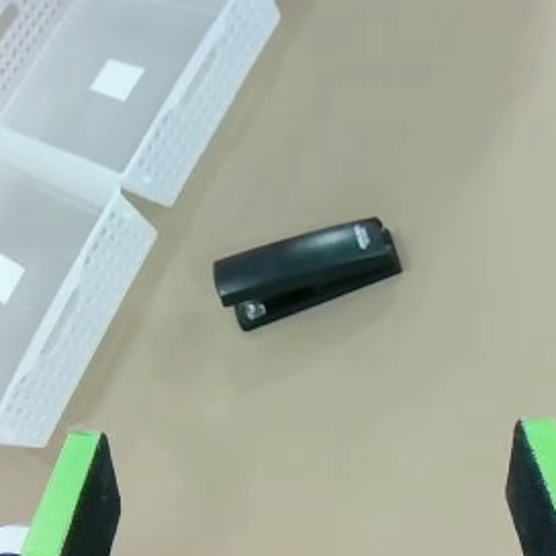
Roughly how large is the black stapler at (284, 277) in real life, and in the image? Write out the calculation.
Real span ~ 11.5 cm
Edges: (222, 299), (393, 239)
Span in pixels = sqrt((393 - 222)**2 + (299 - 239)**2) = 181 px
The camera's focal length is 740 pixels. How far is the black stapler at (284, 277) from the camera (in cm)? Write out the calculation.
Distance from the camera = focal length * real span / span in pixels = 740 * 11.5 / 181 = 47.0 cm
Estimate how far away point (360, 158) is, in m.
0.534
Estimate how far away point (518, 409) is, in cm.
42.4
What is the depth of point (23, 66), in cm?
71.1
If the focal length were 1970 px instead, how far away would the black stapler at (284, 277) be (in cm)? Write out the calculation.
Distance from the camera = focal length * real span / span in pixels = 1970 * 11.5 / 181 = 125.2 cm
